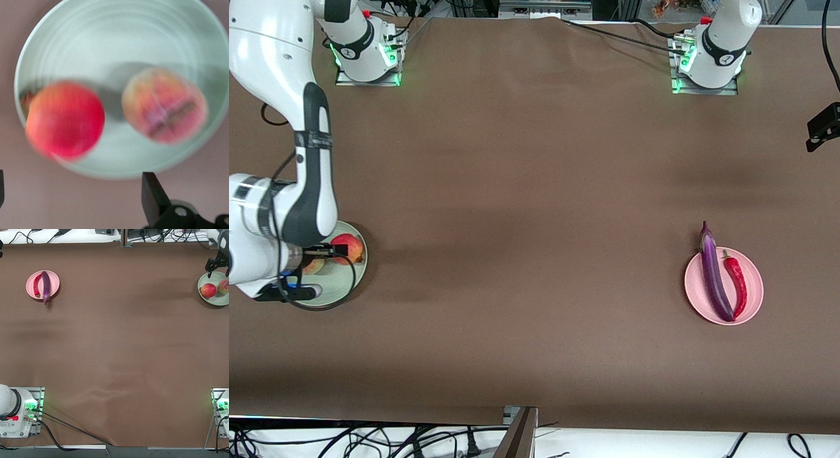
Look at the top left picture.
In which lateral direction, left or right, does the green plate at 125,17 sit relative to the gripper? Reply in plain English.
Looks like right.

How much further along its pointing direction must the tool tip go to reach the level of the green plate at 125,17? Reply in plain English.
Looks like 8.6 cm.

Find how much the green plate at 125,17 is above or below the end effector axis, per the wrist camera. Reply in plain English.
Around 12.4 cm up, I think.

